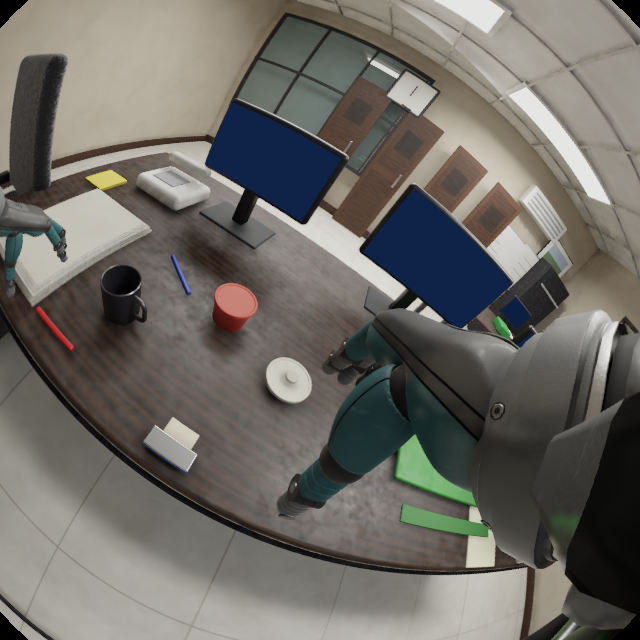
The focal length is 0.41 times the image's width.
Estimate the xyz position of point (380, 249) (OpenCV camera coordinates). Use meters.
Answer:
(0.215, -0.251, 0.888)

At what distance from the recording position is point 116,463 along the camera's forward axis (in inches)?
28.61

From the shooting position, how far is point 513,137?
2.29 m

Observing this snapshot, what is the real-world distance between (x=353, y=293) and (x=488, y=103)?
147.93 inches

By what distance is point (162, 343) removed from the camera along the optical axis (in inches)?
18.75

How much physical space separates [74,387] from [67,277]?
27.6 centimetres

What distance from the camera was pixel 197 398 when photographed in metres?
0.45

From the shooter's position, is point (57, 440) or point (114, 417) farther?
point (57, 440)

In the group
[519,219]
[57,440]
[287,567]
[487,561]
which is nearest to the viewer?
[487,561]

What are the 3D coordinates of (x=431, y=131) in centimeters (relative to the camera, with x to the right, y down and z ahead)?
(142.9, -241.6, 252.2)

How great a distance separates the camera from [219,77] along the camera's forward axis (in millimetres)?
2479

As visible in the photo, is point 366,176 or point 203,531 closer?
point 203,531

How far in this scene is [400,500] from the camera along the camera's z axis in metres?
0.52

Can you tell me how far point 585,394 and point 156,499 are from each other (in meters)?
1.23

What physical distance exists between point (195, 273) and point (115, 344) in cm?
30.1

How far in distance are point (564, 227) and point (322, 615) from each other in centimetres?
494.0

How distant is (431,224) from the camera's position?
78.3 cm

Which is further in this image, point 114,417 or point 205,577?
point 205,577

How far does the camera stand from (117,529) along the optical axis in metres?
0.55

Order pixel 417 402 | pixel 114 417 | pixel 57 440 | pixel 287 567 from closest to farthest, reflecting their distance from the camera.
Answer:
pixel 417 402
pixel 114 417
pixel 57 440
pixel 287 567

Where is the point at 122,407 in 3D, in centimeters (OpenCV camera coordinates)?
(-35.1, 15.5, 35.3)

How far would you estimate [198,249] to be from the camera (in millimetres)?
706

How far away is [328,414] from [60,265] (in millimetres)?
739
